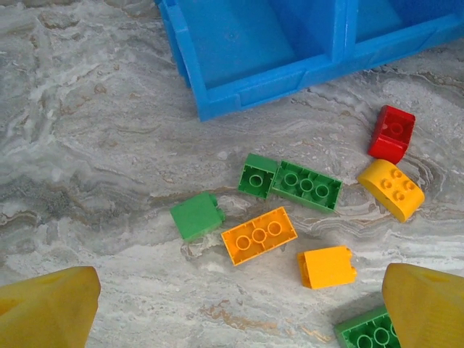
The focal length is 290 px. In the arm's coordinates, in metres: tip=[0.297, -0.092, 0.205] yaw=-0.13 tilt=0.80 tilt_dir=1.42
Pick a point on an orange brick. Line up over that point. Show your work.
Orange brick: pixel (259, 235)
Spot straight below the gripper: (236, 279)
Error right in the image ≈ 0.022 m
Error up in the image ≈ 0.038 m
Image right, in the arm's axes = (cos(yaw), sin(yaw)) = (cos(-0.13), sin(-0.13)) = (0.992, -0.130)
Image up, in the arm's axes = (-sin(yaw), cos(yaw)) = (0.130, 0.992)
Move = error right × image right + error up × image up = 0.022 × (0.992, -0.130) + 0.038 × (0.130, 0.992) = (0.027, 0.035) m
Target = tip + move = (0.297, -0.092) + (0.027, 0.035) = (0.324, -0.057) m
Length of the move = √(0.027² + 0.035²) = 0.044 m
Already lined up (within 0.02 m)? 0.044 ≥ 0.02, so no
